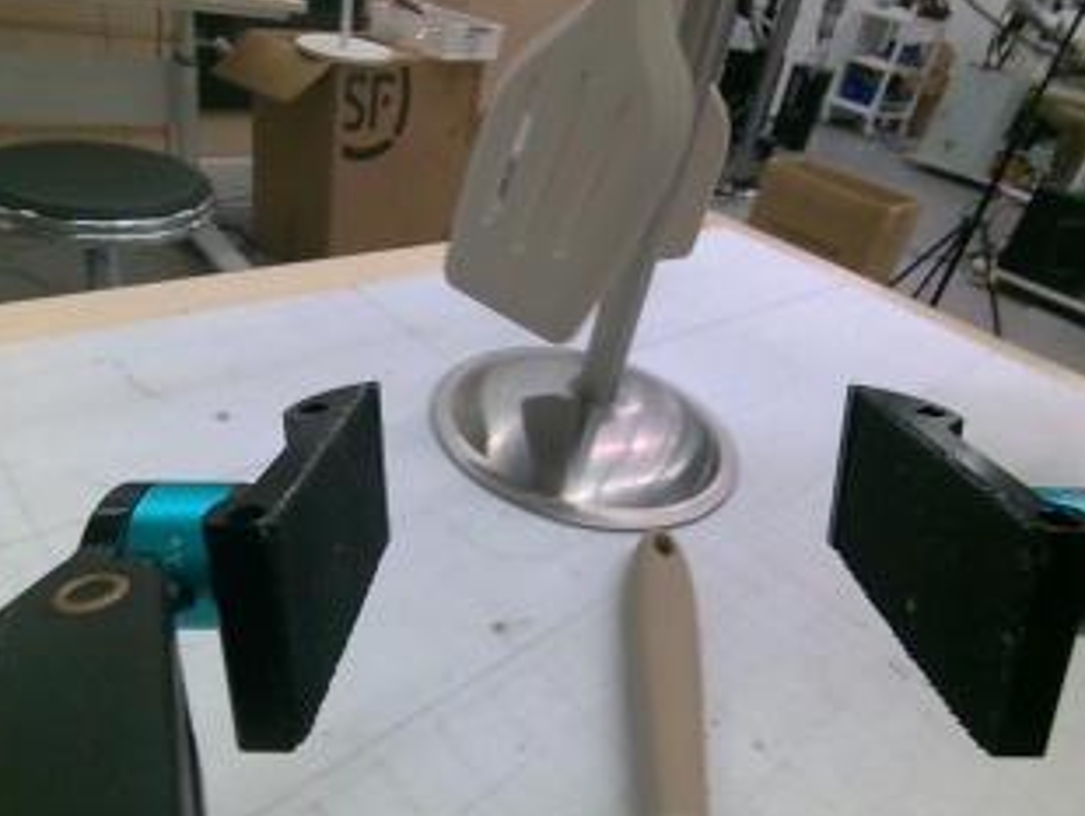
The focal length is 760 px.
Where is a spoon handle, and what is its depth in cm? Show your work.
Pixel: (670, 670)
Edges: (627, 680), (700, 676)
Size in pixels = sqrt((700 - 627)^2 + (680 - 676)^2) = 73 px
Physical size ≈ 2.3 cm
Distance from the camera = focal length * physical size / size in pixels = 760 * 2.3 / 73 = 23.9 cm
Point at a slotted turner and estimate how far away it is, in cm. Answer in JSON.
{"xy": [579, 148], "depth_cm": 26.0}
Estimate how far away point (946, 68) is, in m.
4.32
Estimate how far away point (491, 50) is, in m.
1.85
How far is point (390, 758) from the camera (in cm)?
21.0
